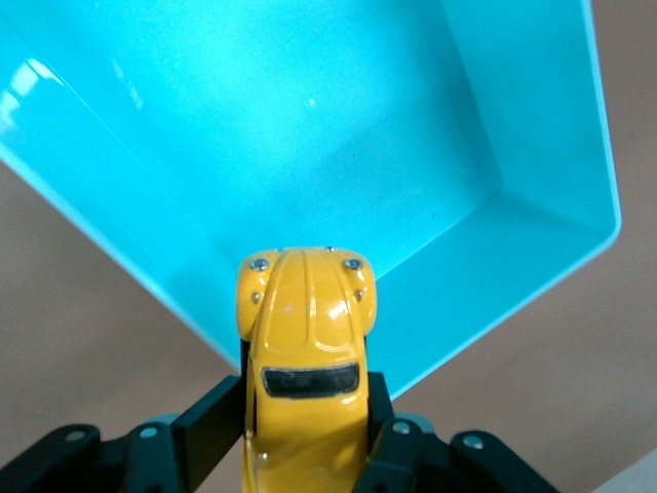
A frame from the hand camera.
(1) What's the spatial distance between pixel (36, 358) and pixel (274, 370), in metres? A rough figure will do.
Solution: 0.25
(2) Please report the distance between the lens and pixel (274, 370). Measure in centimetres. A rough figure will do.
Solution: 12
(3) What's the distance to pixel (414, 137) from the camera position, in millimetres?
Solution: 299
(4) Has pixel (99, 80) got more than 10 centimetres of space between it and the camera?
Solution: Yes
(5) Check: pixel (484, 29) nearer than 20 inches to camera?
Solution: Yes
